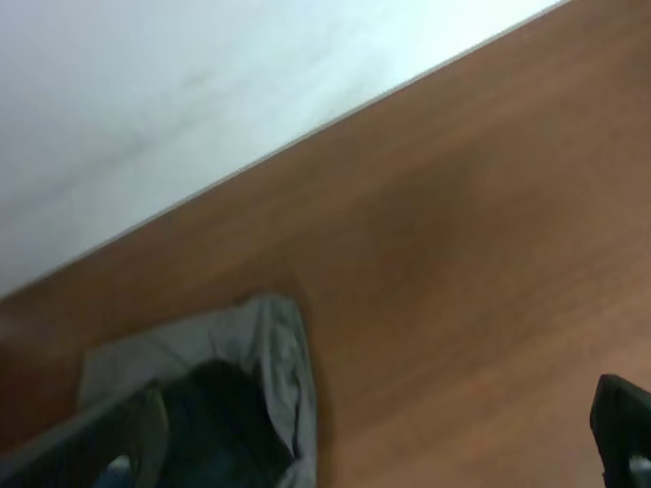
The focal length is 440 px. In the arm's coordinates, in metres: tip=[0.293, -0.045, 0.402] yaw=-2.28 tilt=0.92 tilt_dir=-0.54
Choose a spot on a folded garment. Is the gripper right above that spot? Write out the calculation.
Folded garment: at (239, 393)
Where the gripper would land: (466, 444)
Gap right in the image ≈ -0.231 m
Gap up in the image ≈ 0.045 m
Image right, in the arm's axes = (cos(yaw), sin(yaw)) = (cos(-2.28), sin(-2.28)) = (-0.651, -0.759)
Image up, in the arm's axes = (-sin(yaw), cos(yaw)) = (0.759, -0.651)
Move = gap right × image right + gap up × image up = -0.231 × (-0.651, -0.759) + 0.045 × (0.759, -0.651) = (0.185, 0.146) m
New position = tip + move = (0.293, -0.045) + (0.185, 0.146) = (0.478, 0.101) m
Distance to move = √(0.185² + 0.146²) = 0.236 m
Lined up (within 0.02 m)? 0.236 ≥ 0.02, so no
